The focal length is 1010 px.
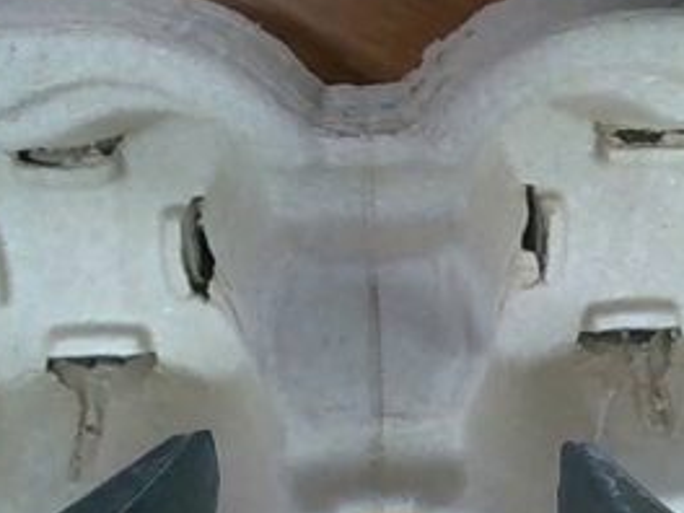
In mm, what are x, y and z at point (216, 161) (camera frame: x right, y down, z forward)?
(-22, -16, 180)

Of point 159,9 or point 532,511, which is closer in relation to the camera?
point 159,9

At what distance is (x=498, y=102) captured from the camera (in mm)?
147

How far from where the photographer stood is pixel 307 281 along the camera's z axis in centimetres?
16.3

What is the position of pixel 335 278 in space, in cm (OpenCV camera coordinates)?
(-0.1, 0.4, 16.3)

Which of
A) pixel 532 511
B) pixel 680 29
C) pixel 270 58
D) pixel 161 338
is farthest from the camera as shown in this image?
pixel 161 338

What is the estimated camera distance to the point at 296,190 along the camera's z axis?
0.513 feet

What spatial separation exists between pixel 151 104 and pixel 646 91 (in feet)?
0.236

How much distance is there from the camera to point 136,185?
0.193 metres

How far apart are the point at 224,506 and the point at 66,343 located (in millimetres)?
51

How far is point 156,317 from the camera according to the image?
0.206m

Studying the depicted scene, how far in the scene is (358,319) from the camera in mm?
164

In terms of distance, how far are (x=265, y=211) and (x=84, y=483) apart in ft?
0.239

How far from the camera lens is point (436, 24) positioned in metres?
0.211

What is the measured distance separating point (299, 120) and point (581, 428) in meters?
0.091

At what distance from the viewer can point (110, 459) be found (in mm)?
201

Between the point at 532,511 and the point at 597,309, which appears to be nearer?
the point at 532,511

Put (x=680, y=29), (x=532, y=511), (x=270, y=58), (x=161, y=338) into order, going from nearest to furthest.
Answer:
(x=680, y=29), (x=270, y=58), (x=532, y=511), (x=161, y=338)

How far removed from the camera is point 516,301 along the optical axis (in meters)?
0.209

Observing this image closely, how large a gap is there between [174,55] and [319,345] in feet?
0.169

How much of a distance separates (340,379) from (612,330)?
73 millimetres

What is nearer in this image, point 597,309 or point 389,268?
point 389,268

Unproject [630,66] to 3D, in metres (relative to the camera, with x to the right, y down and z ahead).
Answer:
(0.042, -0.027, 0.143)
